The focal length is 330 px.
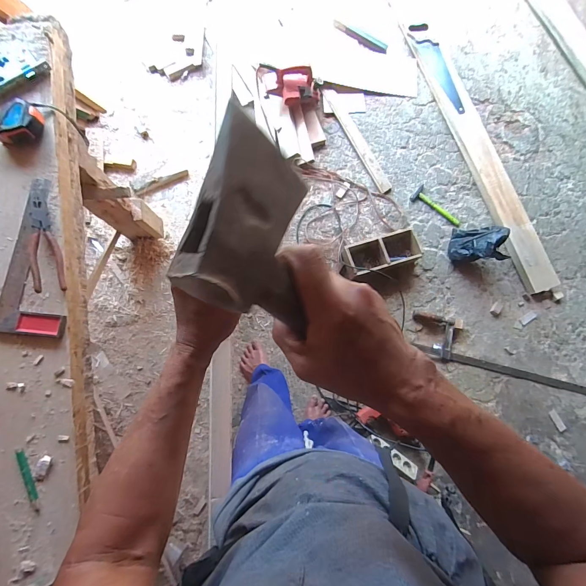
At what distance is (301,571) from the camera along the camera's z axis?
27.5cm

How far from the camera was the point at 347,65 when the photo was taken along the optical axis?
4.992ft

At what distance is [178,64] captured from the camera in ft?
4.882

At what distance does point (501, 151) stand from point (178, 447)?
1.744 m

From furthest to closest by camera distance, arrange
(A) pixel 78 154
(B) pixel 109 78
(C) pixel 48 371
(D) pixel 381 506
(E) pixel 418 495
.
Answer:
(B) pixel 109 78, (A) pixel 78 154, (C) pixel 48 371, (E) pixel 418 495, (D) pixel 381 506

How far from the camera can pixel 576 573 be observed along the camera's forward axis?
9.17 inches

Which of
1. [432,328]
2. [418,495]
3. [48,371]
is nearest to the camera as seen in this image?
[418,495]

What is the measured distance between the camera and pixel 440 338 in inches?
51.31

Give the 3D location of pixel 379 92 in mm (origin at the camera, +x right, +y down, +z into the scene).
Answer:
(406, -938, 1524)

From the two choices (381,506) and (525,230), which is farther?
(525,230)

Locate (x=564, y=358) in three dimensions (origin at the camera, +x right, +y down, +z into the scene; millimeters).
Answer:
(1088, 264, 1307)

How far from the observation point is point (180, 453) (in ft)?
1.122

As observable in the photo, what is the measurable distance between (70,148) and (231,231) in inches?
30.43

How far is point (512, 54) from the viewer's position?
5.110ft

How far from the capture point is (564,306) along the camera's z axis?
4.377 feet

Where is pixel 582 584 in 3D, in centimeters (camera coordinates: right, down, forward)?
(20.0, 20.1, 22.5)

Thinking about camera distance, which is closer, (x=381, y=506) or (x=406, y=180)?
(x=381, y=506)

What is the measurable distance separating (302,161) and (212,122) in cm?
48.3

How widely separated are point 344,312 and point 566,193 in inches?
68.60

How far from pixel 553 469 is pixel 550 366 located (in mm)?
1338

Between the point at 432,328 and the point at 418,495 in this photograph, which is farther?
the point at 432,328

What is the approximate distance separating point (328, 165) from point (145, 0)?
1.222 m

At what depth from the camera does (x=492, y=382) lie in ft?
4.200
